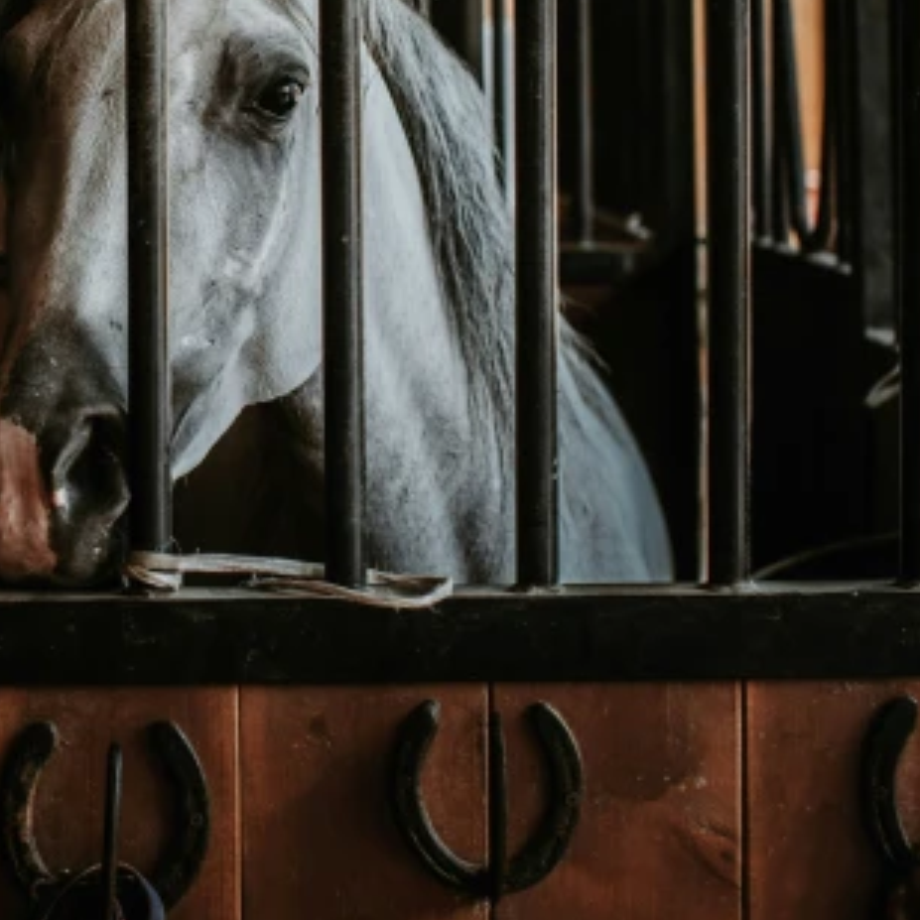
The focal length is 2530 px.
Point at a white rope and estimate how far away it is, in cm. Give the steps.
Position in the image: (287, 579)
Endpoints: (123, 564), (454, 591)
Size in pixels = sqrt((454 - 123)^2 + (591 - 564)^2) = 332 px
Actual size ≈ 22.4 cm
Distance = focal length * actual size / size in pixels = 2530 * 22.4 / 332 = 170.7 cm
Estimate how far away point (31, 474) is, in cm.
178.1
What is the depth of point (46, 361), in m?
1.84
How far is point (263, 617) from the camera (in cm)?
169.2
